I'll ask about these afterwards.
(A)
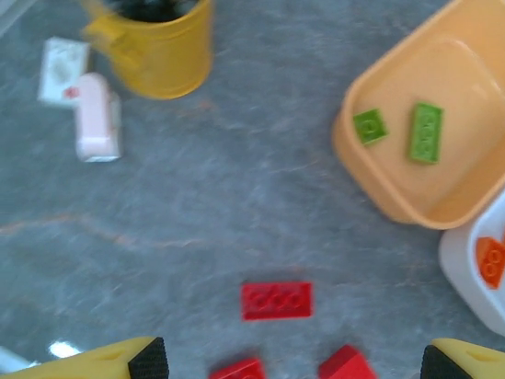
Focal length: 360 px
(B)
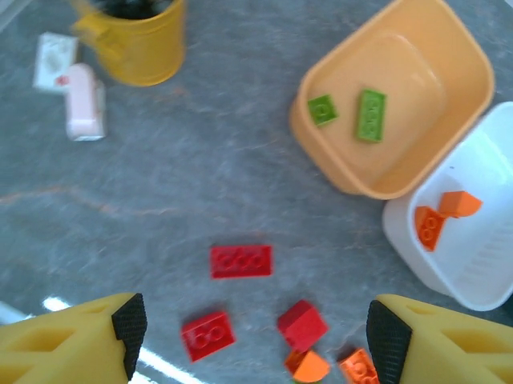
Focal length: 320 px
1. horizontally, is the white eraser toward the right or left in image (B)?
left
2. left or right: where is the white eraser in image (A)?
left
